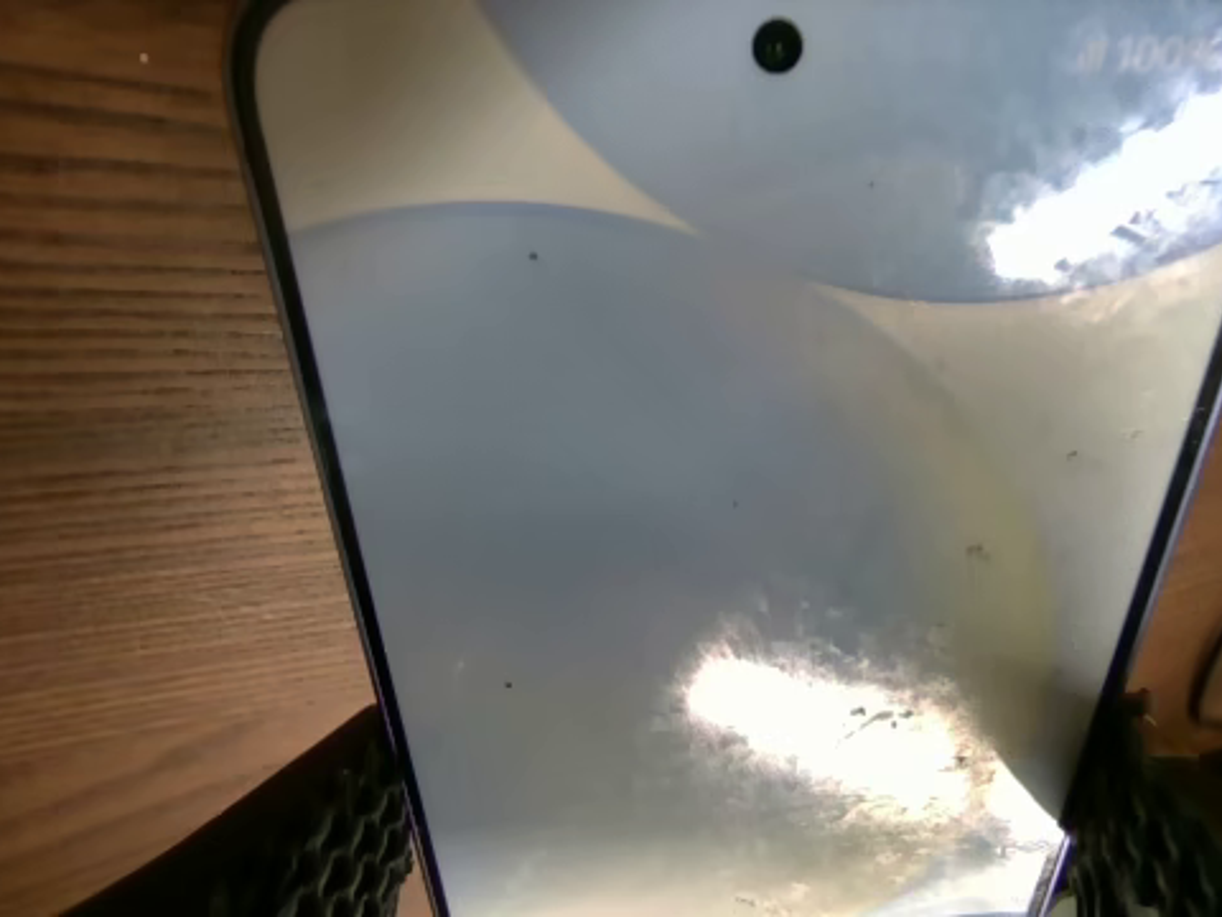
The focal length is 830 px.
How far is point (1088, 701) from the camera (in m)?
0.08
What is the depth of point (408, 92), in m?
0.06
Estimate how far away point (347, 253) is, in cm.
6.3
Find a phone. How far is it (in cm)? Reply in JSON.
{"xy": [770, 278], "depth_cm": 6.3}
